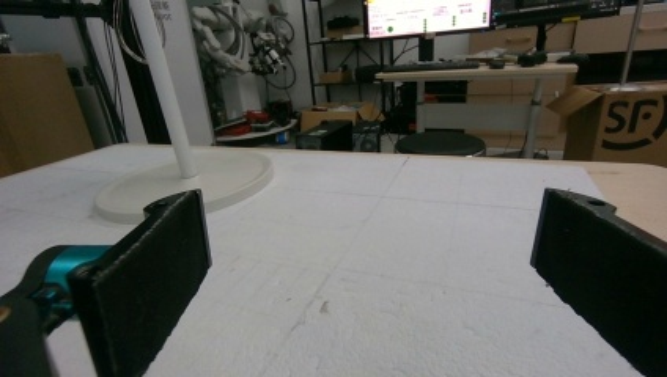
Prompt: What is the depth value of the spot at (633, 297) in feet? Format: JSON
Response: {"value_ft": 0.2}

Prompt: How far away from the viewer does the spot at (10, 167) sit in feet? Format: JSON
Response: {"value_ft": 4.7}

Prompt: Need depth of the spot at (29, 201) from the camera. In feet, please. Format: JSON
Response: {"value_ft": 1.4}

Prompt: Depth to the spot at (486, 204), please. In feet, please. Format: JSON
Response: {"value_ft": 1.0}

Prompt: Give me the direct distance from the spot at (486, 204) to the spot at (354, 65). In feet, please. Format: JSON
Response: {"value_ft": 10.8}

